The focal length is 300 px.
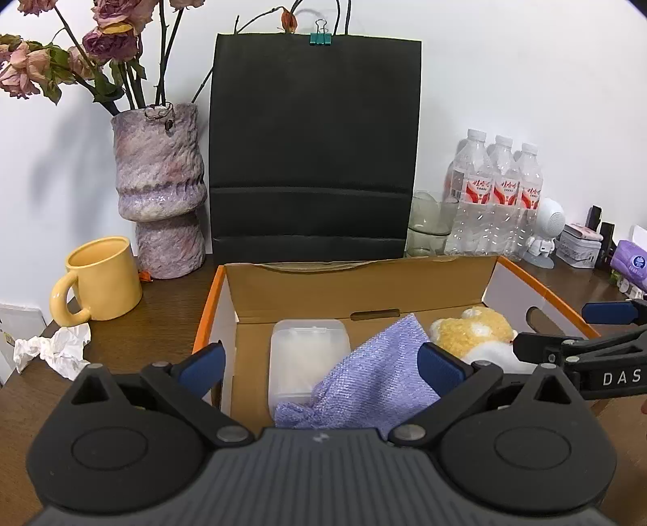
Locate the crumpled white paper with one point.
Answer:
(53,350)

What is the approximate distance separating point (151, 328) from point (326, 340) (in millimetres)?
206

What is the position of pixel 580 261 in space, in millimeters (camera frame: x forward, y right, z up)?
(483, 568, 20)

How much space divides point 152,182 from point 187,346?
200mm

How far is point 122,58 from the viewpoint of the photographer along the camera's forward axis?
208 millimetres

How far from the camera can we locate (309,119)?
32.0 centimetres

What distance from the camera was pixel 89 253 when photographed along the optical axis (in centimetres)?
32.0

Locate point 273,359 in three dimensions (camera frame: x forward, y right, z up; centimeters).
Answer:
(22.1, -3.7, -6.7)

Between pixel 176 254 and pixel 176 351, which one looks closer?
pixel 176 351

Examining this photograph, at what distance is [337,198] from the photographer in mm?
361

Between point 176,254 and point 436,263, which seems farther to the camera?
point 176,254

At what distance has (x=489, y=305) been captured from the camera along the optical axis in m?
0.346

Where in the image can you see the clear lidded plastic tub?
(307,356)

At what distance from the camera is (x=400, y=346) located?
0.215 meters

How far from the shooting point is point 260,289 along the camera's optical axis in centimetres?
29.8

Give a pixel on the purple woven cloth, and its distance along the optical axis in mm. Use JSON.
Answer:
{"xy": [372, 376], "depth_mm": 191}

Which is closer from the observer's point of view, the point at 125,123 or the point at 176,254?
the point at 125,123

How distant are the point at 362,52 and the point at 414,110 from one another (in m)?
0.095

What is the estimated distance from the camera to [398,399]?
0.190 m

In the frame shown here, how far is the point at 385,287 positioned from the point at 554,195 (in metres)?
0.503
